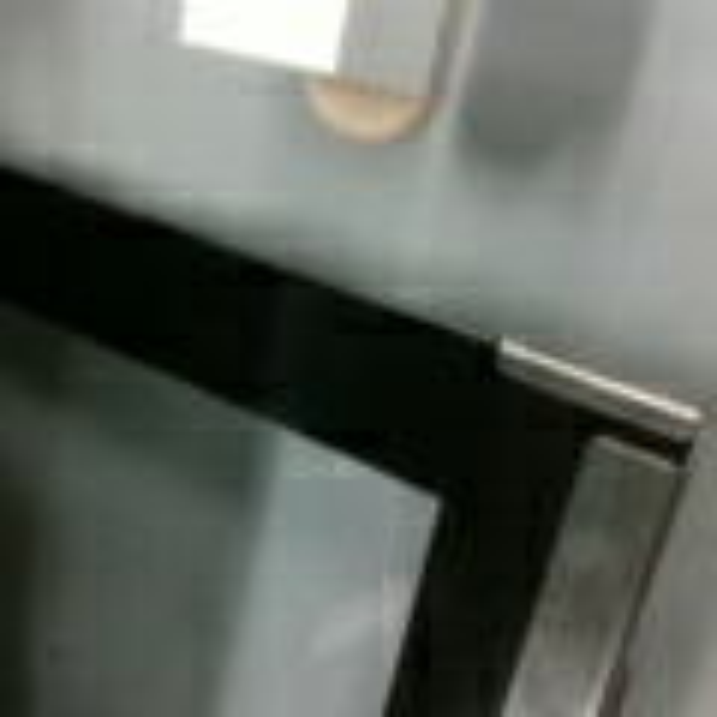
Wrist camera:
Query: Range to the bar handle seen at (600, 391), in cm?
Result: approx. 11.3 cm
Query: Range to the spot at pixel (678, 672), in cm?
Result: approx. 16.0 cm
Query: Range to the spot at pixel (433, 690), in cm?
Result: approx. 12.9 cm
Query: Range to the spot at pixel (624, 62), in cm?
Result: approx. 15.8 cm
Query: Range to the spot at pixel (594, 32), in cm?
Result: approx. 16.0 cm
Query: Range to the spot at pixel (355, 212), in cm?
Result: approx. 17.4 cm
